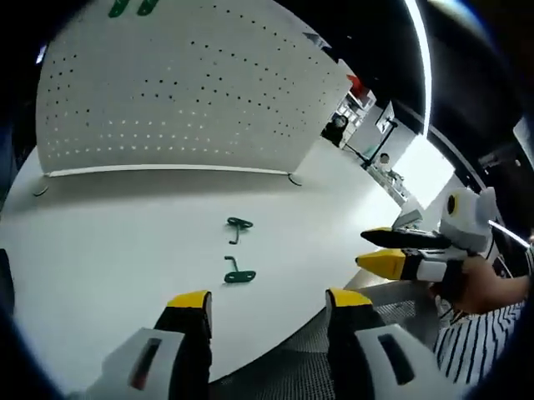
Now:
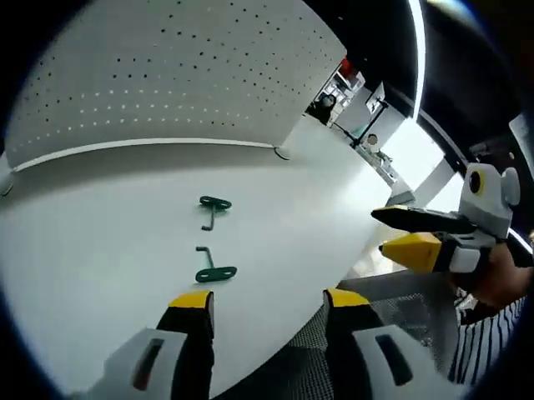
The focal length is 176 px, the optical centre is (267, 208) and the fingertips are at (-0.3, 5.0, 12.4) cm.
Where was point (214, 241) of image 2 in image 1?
[239, 252]
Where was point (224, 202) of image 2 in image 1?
[246, 223]
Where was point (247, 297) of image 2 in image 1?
[263, 296]
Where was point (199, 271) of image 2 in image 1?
[227, 273]
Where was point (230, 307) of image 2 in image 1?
[250, 303]
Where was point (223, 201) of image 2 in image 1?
[245, 221]
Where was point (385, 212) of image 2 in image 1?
[370, 233]
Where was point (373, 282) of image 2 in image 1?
[370, 291]
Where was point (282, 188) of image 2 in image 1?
[295, 211]
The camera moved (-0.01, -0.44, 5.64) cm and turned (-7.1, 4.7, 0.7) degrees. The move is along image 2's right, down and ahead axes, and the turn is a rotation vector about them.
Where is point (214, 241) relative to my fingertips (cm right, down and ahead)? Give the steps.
Same point in image 1: (239, 252)
Lens distortion: too large to triangulate
Depth ≈ 20.6 cm
Right of the camera ≈ -6.5 cm
Down from the camera ≈ 4.0 cm
From the fingertips = (right, down, depth) - fingertips = (-6.5, 4.0, 20.6) - (-0.3, 5.0, 12.4) = (-6.2, -1.0, 8.2) cm
If I closed now, would that point be between the fingertips? no
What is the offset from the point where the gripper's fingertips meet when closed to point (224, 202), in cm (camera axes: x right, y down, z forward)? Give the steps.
Same point in image 1: (246, 223)
Lens distortion: small
Without the rotation = (246, 223) rotated by (7.1, -4.7, -0.7) degrees = (231, 202)
Disparity in x = 231 - 224 = 7 px, too small to triangulate
Depth ≈ 23.1 cm
Right of the camera ≈ -5.9 cm
Down from the camera ≈ -0.8 cm
From the fingertips = (right, down, depth) - fingertips = (-5.9, -0.8, 23.1) - (-0.3, 5.0, 12.4) = (-5.6, -5.8, 10.7) cm
If I closed now, would that point be between the fingertips? no
